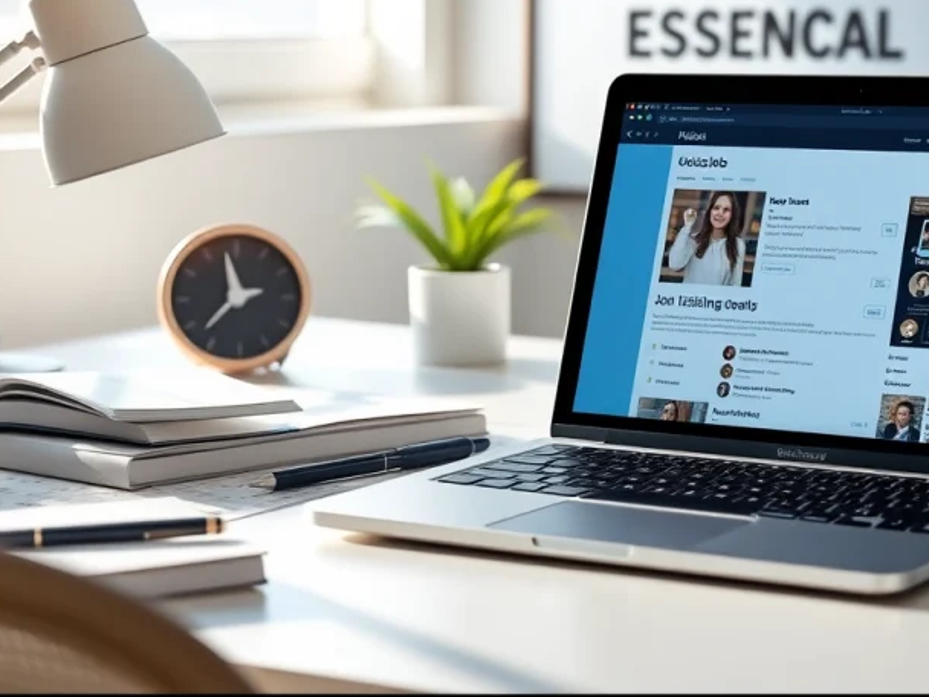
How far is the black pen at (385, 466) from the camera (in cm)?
129.8
